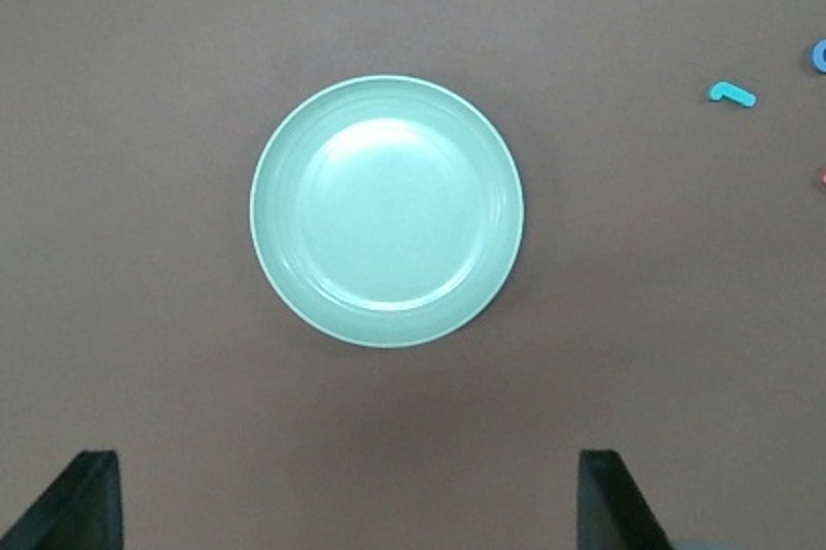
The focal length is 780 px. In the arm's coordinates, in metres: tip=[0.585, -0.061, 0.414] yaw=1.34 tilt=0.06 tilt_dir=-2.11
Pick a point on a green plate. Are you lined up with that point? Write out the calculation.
Green plate: pixel (387, 195)
Where the gripper would land: (418, 219)
Error right in the image ≈ -0.023 m
Error up in the image ≈ 0.018 m
Image right, in the arm's axes = (cos(yaw), sin(yaw)) = (cos(1.34), sin(1.34)) = (0.229, 0.973)
Image up, in the arm's axes = (-sin(yaw), cos(yaw)) = (-0.973, 0.229)
Move = error right × image right + error up × image up = -0.023 × (0.229, 0.973) + 0.018 × (-0.973, 0.229) = (-0.023, -0.018) m
New position = tip + move = (0.585, -0.061) + (-0.023, -0.018) = (0.562, -0.079) m
Distance to move = √((-0.023)² + (-0.018)²) = 0.029 m
Lined up (within 0.02 m)? 0.029 ≥ 0.02, so no
